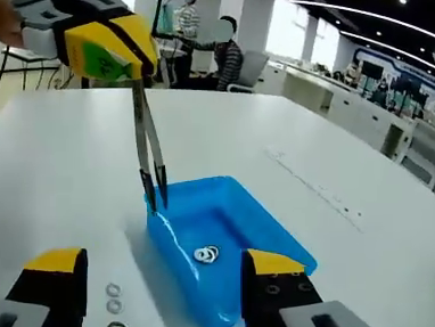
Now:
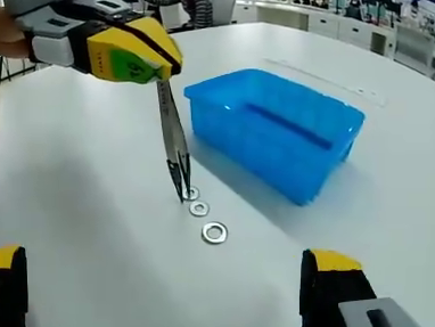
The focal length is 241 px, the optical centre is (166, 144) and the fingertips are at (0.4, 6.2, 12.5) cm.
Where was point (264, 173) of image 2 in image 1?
[187, 295]
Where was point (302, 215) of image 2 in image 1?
out of view
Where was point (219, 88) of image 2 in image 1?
[189, 193]
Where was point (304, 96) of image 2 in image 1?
[266, 221]
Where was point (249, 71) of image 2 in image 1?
[225, 179]
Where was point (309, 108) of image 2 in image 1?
[266, 234]
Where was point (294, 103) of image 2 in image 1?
[255, 224]
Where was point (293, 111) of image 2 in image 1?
[252, 231]
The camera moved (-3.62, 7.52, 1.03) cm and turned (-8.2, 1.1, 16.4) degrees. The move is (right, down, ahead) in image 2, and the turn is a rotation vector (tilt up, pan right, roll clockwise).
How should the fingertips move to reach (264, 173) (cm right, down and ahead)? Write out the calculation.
In image 1: (187, 295)
Lens distortion: too large to triangulate
Estimated depth ≈ 19.9 cm
Right of the camera ≈ 8.7 cm
Down from the camera ≈ 2.6 cm
Offset = (right, down, depth) - fingertips = (8.7, 2.6, 19.9) - (0.4, 6.2, 12.5) = (8.3, -3.6, 7.4) cm
Would closing now pinch that exact spot? no
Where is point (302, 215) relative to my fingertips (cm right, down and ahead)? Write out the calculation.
In image 1: out of view, so can't triangulate
Estimated depth ≈ 16.5 cm
Right of the camera ≈ 10.9 cm
Down from the camera ≈ 5.7 cm
Offset = (right, down, depth) - fingertips = (10.9, 5.7, 16.5) - (0.4, 6.2, 12.5) = (10.5, -0.5, 4.0) cm
Would closing now pinch that exact spot? no
